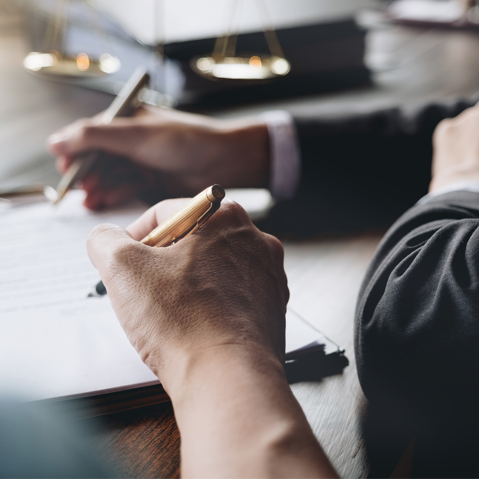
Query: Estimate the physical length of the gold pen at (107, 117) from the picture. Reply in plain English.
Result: That's around 13.6 cm.
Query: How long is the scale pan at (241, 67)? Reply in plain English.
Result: That's around 10.1 cm.
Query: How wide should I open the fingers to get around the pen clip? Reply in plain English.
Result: The pen clip: about 0.3 cm.
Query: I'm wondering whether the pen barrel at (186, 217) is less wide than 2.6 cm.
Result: Yes.
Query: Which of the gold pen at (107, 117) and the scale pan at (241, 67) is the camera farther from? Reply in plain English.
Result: I'd go with the scale pan.
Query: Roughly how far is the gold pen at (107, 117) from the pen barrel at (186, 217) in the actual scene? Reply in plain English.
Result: Estimated: 23.5 cm.
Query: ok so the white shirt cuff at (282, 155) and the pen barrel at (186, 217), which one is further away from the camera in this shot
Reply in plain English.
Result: The white shirt cuff is the more distant one.
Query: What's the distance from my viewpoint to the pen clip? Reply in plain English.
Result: I'd estimate 40.1 cm.
